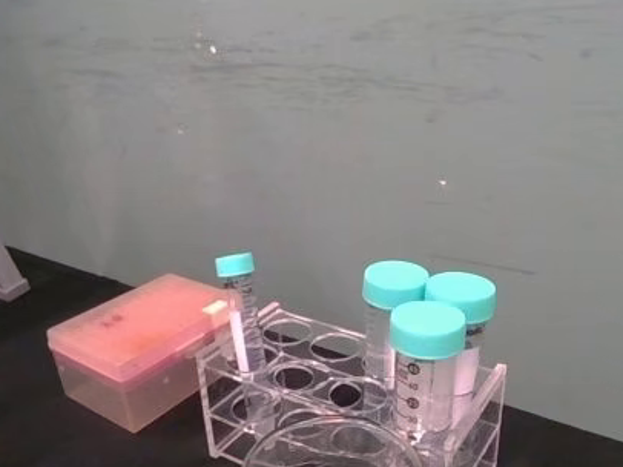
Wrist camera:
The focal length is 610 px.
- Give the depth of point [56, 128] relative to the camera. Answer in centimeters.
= 106.1
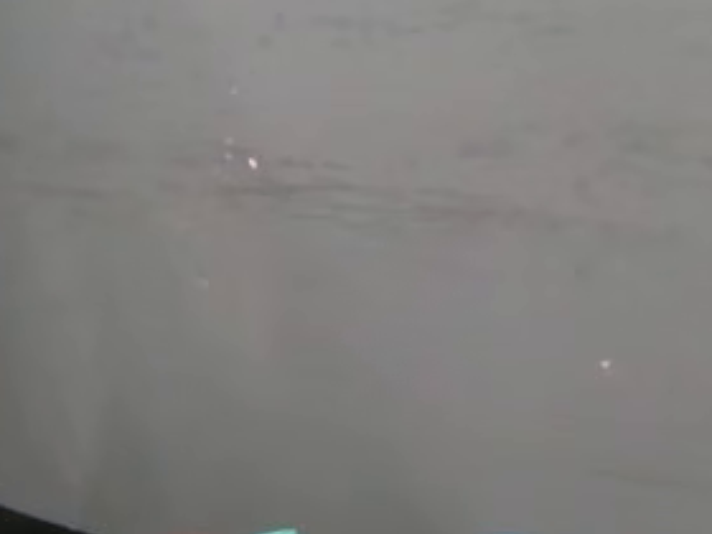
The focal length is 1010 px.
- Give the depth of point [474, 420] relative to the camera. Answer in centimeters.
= 80.5
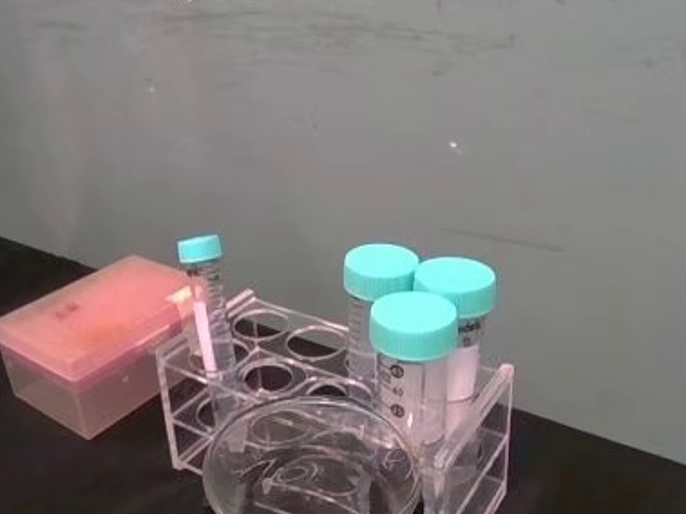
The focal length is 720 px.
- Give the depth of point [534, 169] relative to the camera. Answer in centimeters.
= 66.0
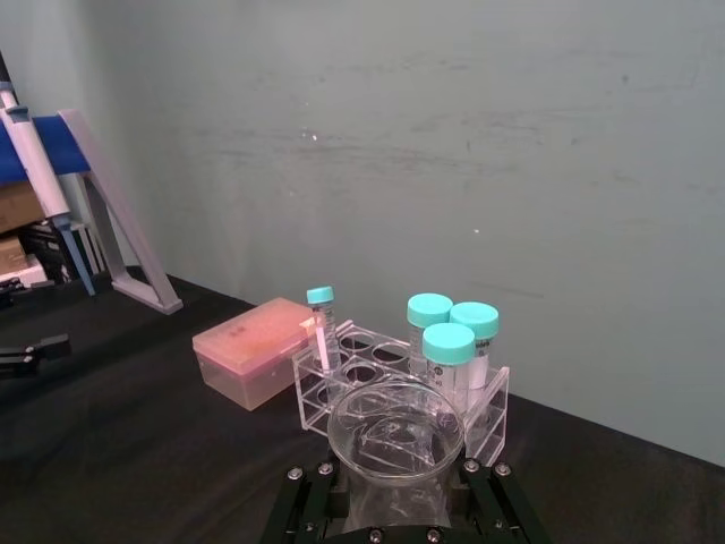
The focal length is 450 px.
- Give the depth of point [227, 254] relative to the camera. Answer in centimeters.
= 114.7
